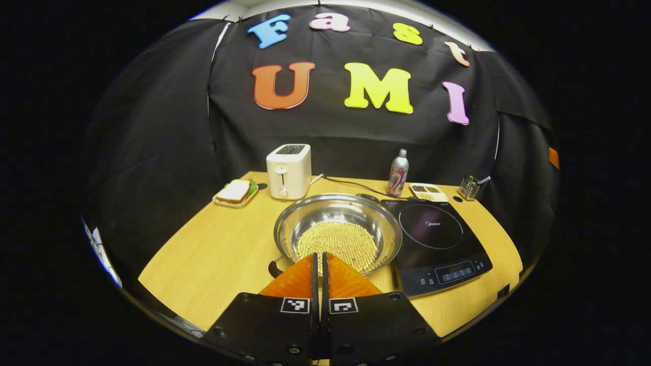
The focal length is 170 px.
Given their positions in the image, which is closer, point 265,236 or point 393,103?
point 265,236

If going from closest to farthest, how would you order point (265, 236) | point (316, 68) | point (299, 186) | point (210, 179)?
point (265, 236) → point (299, 186) → point (316, 68) → point (210, 179)

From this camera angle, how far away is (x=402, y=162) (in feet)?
1.614

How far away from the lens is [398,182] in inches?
20.54

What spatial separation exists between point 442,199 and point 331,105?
64.0 centimetres

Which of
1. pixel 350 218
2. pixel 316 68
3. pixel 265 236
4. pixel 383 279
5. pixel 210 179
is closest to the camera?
pixel 383 279

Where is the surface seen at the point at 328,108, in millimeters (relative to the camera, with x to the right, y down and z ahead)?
(18, -400, 660)

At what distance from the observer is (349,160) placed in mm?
755

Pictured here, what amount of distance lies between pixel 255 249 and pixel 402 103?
85.7cm

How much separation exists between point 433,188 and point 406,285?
1.698ft

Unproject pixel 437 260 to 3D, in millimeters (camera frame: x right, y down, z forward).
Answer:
(226, 169, 236)

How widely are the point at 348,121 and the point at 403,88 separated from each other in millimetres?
348

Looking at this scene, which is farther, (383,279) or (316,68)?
(316,68)

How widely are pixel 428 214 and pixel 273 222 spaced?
427 millimetres

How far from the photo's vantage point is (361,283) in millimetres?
89

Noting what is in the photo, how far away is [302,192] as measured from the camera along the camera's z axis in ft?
1.701

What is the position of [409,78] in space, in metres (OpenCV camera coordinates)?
(0.410, -0.599, 0.541)

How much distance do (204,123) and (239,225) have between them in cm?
66.6

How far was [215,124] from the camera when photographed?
663 mm

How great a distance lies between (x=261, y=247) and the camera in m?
0.331

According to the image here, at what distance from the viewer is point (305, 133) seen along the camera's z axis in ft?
2.328

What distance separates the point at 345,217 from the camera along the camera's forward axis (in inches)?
16.37

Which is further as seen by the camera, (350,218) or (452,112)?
(452,112)
